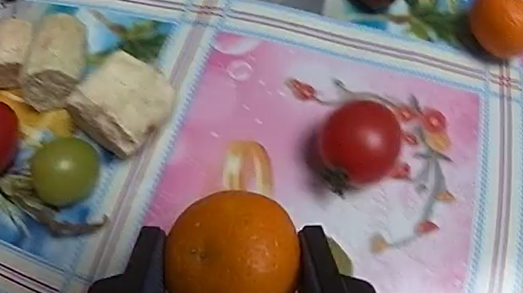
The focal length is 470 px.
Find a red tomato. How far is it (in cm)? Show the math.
Location: (362, 135)
Edges: (319, 157), (401, 127)
Size in pixels = √((401 - 319)² + (157 - 127)²) = 87 px
Actual size ≈ 3.1 cm
Distance from the camera = focal length × actual size / size in pixels = 470 × 3.1 / 87 = 16.7 cm
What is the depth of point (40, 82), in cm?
18.1
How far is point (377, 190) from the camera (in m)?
0.172
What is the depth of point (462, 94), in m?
0.190
